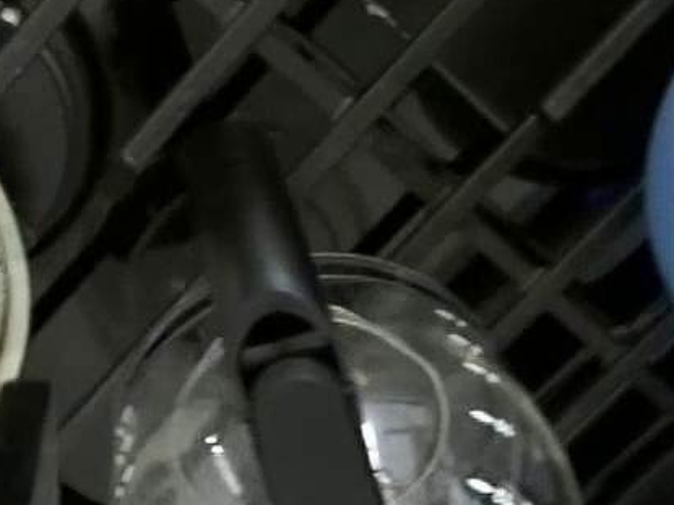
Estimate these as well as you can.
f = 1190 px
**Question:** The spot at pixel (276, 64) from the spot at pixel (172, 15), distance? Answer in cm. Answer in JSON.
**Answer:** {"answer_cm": 4.3}

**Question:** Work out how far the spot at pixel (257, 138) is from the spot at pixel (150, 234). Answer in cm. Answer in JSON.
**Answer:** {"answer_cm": 10.9}

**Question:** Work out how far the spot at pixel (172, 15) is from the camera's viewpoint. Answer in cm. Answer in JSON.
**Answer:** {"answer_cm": 40.9}

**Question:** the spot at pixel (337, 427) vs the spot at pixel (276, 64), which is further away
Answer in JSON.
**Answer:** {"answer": "spot at pixel (276, 64)"}

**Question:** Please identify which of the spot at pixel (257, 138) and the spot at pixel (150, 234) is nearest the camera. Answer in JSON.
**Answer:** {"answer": "spot at pixel (257, 138)"}

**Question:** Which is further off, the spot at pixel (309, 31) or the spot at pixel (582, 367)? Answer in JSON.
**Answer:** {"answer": "spot at pixel (582, 367)"}

